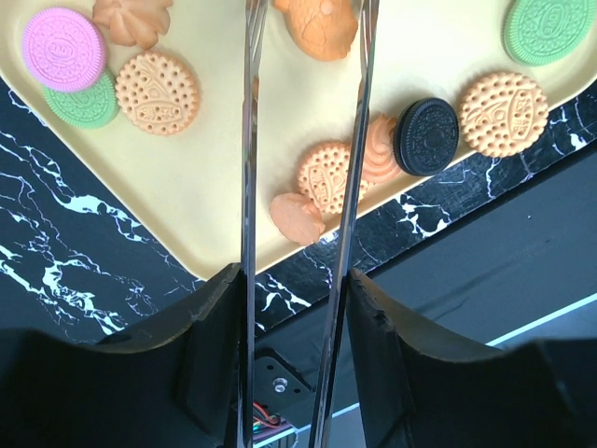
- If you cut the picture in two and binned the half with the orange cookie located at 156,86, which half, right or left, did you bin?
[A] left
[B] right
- A
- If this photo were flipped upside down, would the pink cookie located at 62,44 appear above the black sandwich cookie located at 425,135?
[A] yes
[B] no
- B
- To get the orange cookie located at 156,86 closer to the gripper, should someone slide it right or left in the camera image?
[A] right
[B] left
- A
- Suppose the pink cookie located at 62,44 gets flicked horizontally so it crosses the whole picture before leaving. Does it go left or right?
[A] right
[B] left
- A
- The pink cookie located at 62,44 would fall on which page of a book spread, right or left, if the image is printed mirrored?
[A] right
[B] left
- A
